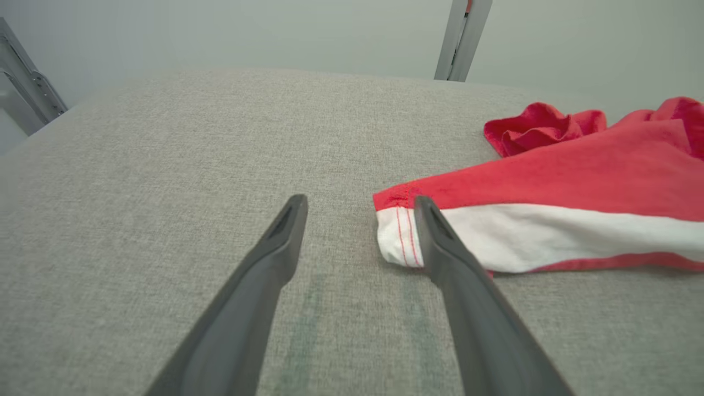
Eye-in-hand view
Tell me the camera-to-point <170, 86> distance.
29.2 centimeters
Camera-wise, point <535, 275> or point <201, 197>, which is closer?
point <535, 275>
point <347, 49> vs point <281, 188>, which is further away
point <347, 49>
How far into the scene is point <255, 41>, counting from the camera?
56.4 centimeters
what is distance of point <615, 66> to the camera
59.5 centimeters
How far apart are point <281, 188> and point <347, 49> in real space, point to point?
50.0 centimeters
